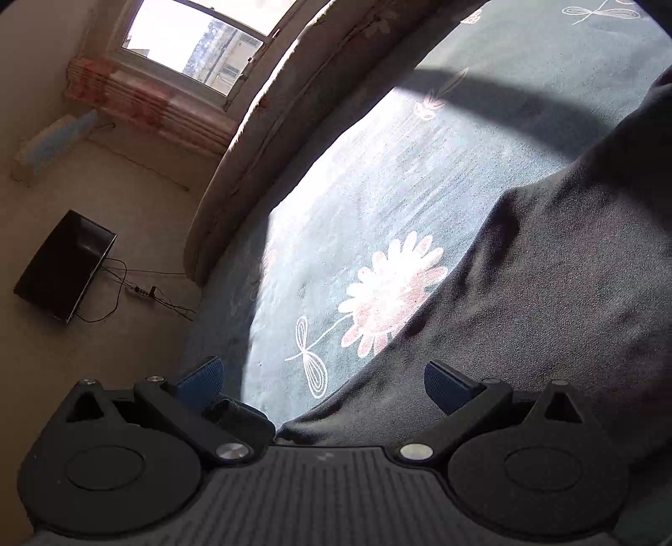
Find the distance between the spot at pixel [164, 88] and the camera. Give it in centimeters. No need to be exact. Say it as you would aloud.
=> one hundred ninety-three centimetres
Kindly provide the distance between the spot at pixel [523, 268] and the spot at pixel [164, 88]. Give it in centimeters. No need to be exact. Say it as you would aloud.
=> two hundred eighty-one centimetres
Could you estimate how far the spot at pixel [98, 182] is from the camera (centimeters)? No need to be exact. Say it as you would aloud.
=> one hundred eighty-five centimetres
Given the spot at pixel [523, 268] and the spot at pixel [471, 61], return the one farther from the camera.
=> the spot at pixel [471, 61]
I'm trying to tell which is farther from the camera, the spot at pixel [525, 132] or the spot at pixel [165, 222].
=> the spot at pixel [165, 222]
Taking 50 centimetres as the threshold, is the spot at pixel [541, 174] beyond it from the camera? Reply YES or NO.
=> NO
Estimate the distance that separates the spot at pixel [471, 61] and the spot at pixel [541, 174]. Give it in centimeters. No need to be exact. Say it as you would aloud.
=> twenty-eight centimetres
